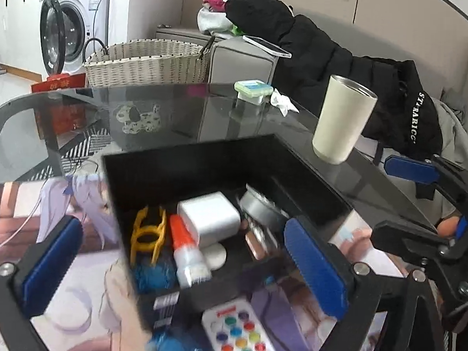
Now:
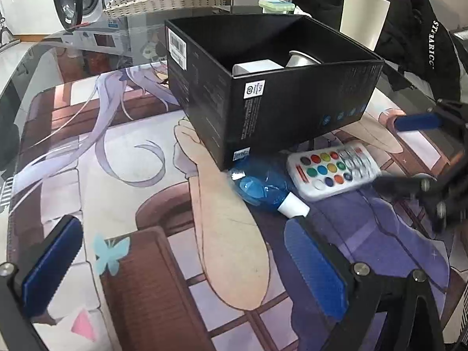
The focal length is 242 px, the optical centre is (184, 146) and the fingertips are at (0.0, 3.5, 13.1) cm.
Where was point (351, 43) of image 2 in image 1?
[323, 186]
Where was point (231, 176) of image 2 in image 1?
[151, 340]
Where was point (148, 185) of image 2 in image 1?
[74, 334]
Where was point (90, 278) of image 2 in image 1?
out of view
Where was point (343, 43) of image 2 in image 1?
[315, 183]
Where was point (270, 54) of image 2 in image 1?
[224, 184]
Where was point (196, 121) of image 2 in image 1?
[127, 269]
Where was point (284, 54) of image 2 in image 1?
[239, 185]
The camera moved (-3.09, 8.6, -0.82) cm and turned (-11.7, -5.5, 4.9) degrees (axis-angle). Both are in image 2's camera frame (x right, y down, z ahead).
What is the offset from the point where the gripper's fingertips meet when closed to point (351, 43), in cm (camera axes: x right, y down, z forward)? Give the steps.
Match in image 1: (323, 186)
Lens distortion: too large to triangulate
Depth by eye: about 18.5 cm
Right of the camera: about 16.8 cm
Down from the camera: about -10.4 cm
Offset = (right, down, depth) - fingertips = (16.8, -10.4, 18.5) - (0.0, 3.5, 13.1) = (16.8, -13.9, 5.4) cm
Between the fingers? no
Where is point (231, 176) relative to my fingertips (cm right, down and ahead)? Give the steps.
Match in image 1: (151, 340)
Lens distortion: too large to triangulate
Depth by eye: about 15.4 cm
Right of the camera = (x - centre x) * depth / focal length = (231 - 184) * 15.4 / 242 = 3.0 cm
Down from the camera = (y - centre y) * depth / focal length = (176 - 146) * 15.4 / 242 = 1.9 cm
Offset = (right, down, depth) - fingertips = (3.0, 1.9, 15.4) - (0.0, 3.5, 13.1) = (3.0, -1.6, 2.3) cm
Between the fingers? no
